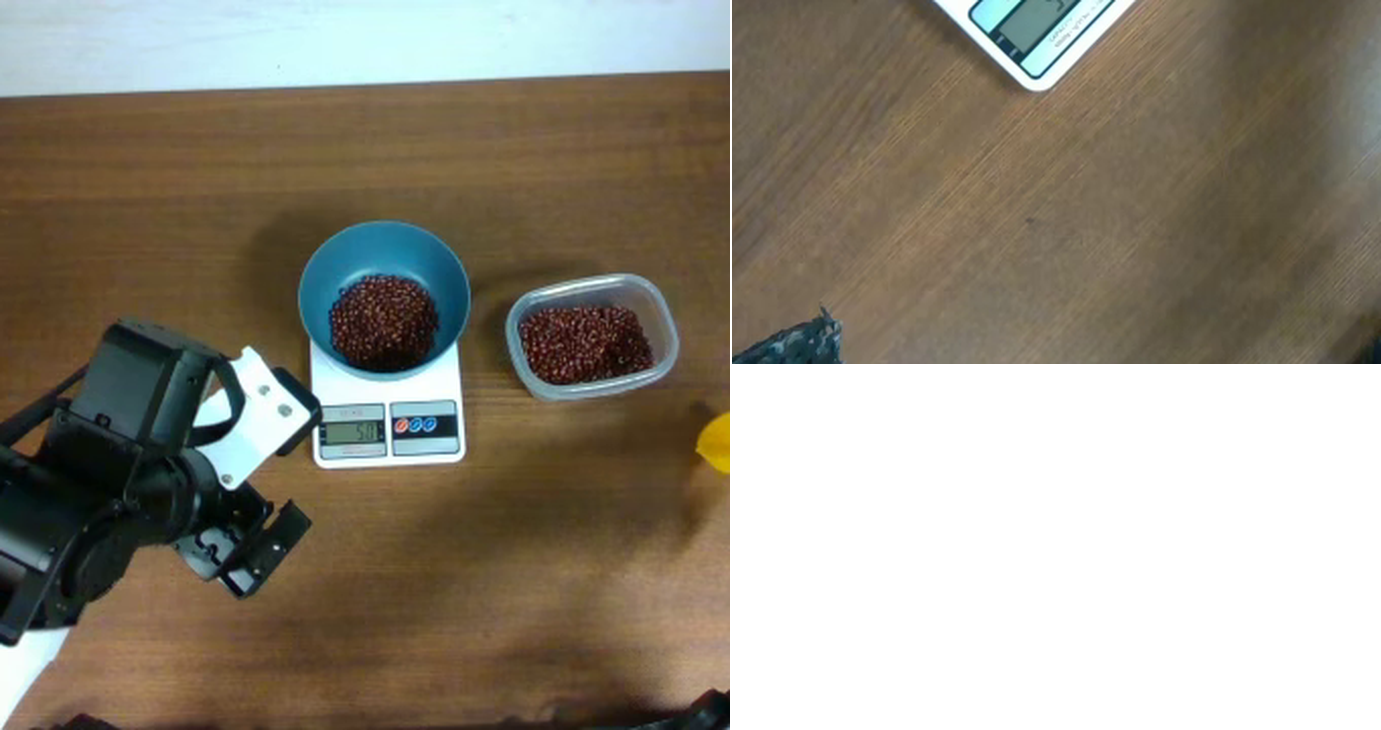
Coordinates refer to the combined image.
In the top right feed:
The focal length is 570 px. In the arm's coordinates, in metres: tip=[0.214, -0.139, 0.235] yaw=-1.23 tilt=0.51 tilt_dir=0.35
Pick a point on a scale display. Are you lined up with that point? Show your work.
Scale display: pixel (1045, 0)
Where the gripper would land: (1109, 237)
Error right in the picture ≈ -0.039 m
Error up in the picture ≈ 0.137 m
Picture right, in the arm's axes = (cos(yaw), sin(yaw)) = (cos(-1.23), sin(-1.23)) = (0.334, -0.942)
Picture up, in the arm's axes = (-sin(yaw), cos(yaw)) = (0.942, 0.334)
Move = error right × picture right + error up × picture up = -0.039 × (0.334, -0.942) + 0.137 × (0.942, 0.334) = (0.116, 0.082) m
New position = tip + move = (0.214, -0.139) + (0.116, 0.082) = (0.330, -0.057) m
Length of the move = √(0.116² + 0.082²) = 0.142 m
Lined up (within 0.02 m)? 0.142 ≥ 0.02, so no
